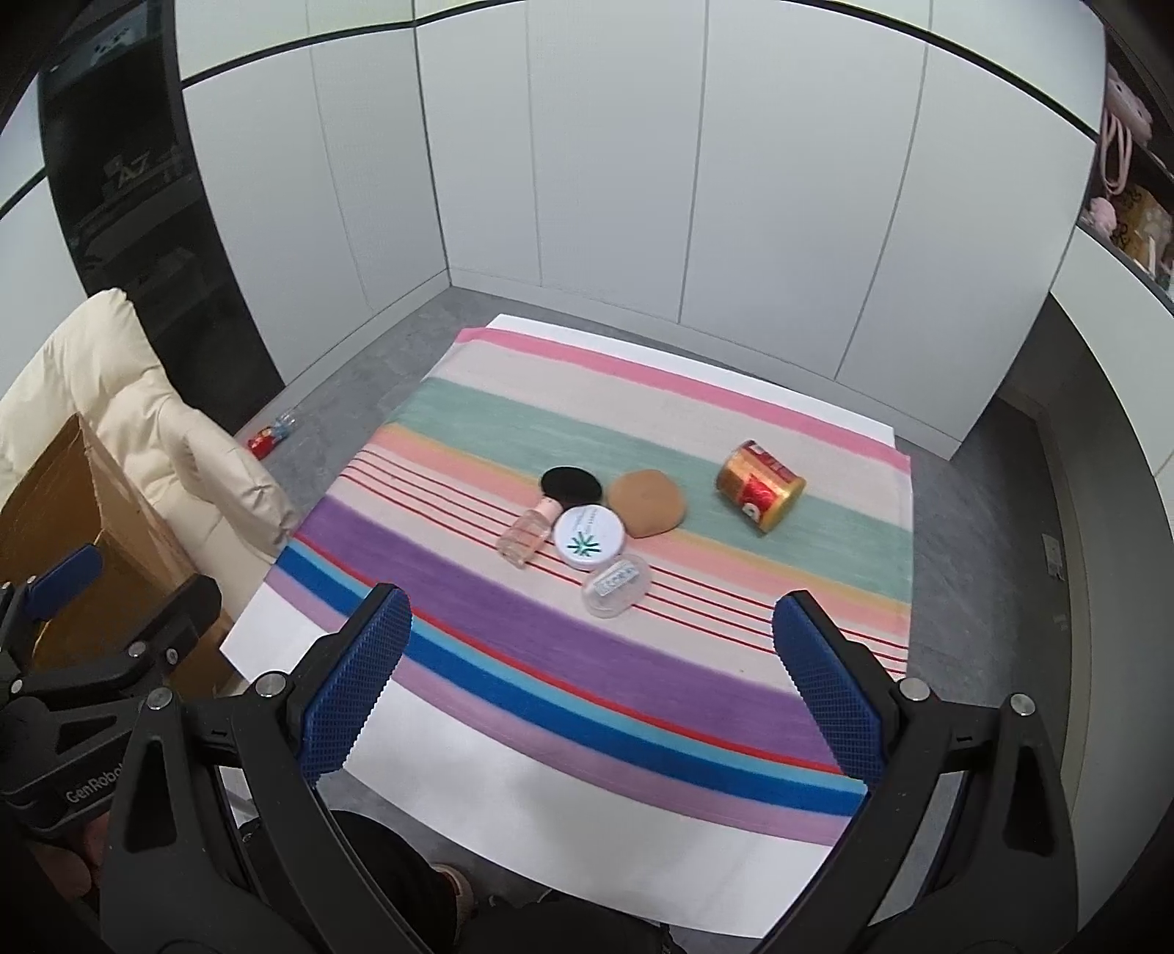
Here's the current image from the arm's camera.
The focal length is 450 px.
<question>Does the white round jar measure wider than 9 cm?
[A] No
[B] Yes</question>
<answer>[A] No</answer>
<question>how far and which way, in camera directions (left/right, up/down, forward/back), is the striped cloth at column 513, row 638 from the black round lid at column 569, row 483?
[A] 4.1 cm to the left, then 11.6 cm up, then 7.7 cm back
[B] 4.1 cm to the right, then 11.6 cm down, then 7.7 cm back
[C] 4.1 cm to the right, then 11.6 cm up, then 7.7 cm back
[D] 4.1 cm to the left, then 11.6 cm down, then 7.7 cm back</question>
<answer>[D] 4.1 cm to the left, then 11.6 cm down, then 7.7 cm back</answer>
